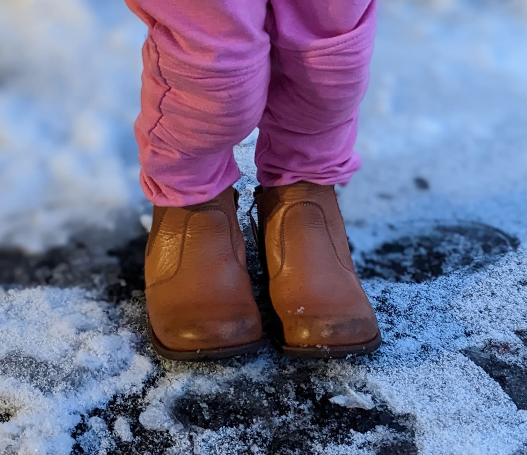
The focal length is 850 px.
Measured point to point, the scuffed toe cap at (206, 333) and the pair of boots at (224, 286) are 0.036 meters apart.
The real-world width of the pair of boots at (224, 286) is close to 0.138 meters.
A ruler laid along the scuffed toe cap at (206, 333) would read about 0.064 meters.
From the image, the width of the brown leather boot at (313, 273) is estimated at 0.056 meters.
